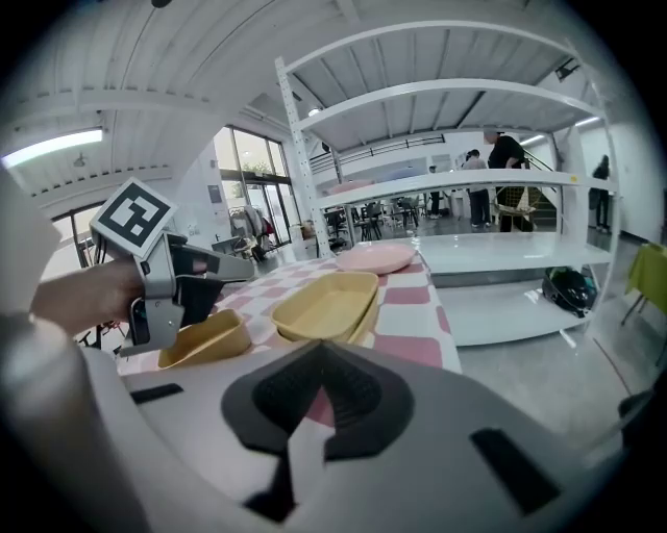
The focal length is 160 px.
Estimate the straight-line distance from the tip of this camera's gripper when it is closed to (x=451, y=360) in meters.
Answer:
0.161

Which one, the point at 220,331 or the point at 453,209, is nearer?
the point at 220,331

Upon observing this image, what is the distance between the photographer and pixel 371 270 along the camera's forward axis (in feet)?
1.275

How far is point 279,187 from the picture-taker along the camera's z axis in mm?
5110

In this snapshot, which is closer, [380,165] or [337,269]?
[337,269]

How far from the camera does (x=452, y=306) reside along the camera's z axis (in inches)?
37.89

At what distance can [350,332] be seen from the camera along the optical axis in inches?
6.38

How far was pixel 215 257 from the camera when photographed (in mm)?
159

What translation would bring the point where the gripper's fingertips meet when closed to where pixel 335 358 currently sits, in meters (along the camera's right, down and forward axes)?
(0.013, 0.002, -0.021)

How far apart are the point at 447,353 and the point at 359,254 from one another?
425 millimetres

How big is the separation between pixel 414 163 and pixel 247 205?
5.505m

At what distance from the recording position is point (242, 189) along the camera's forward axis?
12.680ft

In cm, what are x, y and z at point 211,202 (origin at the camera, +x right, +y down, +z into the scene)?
(-255.1, -142.6, 292.9)

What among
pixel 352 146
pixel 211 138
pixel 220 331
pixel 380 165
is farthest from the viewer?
pixel 380 165

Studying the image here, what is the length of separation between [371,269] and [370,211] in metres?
2.590

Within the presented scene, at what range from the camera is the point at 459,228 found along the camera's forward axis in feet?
8.859

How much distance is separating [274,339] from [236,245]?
148.67 inches

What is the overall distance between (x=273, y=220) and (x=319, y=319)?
522.0 cm

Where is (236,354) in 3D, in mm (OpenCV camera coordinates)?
(-146, 144, 218)

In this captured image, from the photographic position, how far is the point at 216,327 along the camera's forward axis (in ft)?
0.915

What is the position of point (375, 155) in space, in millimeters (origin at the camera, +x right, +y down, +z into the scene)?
(1809, -4007, 4881)

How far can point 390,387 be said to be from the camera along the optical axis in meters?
0.053

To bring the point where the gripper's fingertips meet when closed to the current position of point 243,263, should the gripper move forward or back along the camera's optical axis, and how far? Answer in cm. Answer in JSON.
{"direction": "forward", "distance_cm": 9.3}

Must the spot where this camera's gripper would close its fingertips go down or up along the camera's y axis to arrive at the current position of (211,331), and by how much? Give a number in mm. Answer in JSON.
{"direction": "down", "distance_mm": 82}

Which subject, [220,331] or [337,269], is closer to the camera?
[220,331]

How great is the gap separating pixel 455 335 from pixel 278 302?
1.036 metres

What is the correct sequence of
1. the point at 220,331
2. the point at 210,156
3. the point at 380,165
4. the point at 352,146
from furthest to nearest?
the point at 380,165
the point at 210,156
the point at 352,146
the point at 220,331
